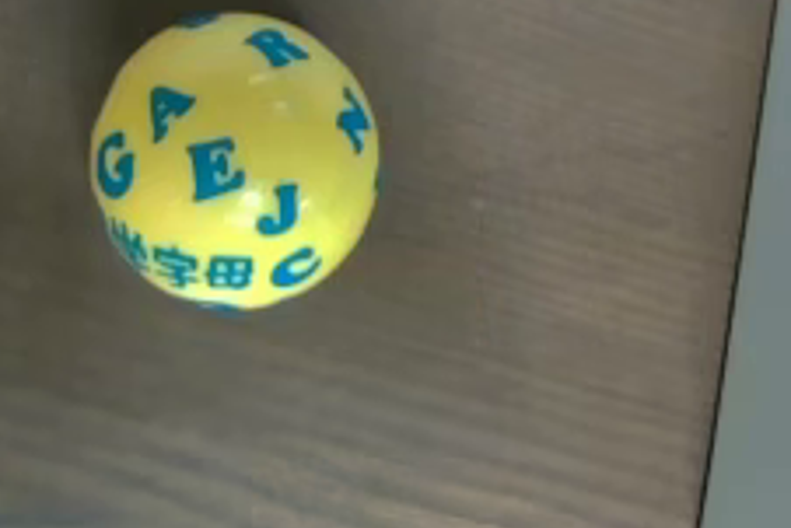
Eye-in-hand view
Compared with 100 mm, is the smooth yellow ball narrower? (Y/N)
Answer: Y
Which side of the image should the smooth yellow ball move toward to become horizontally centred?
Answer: right
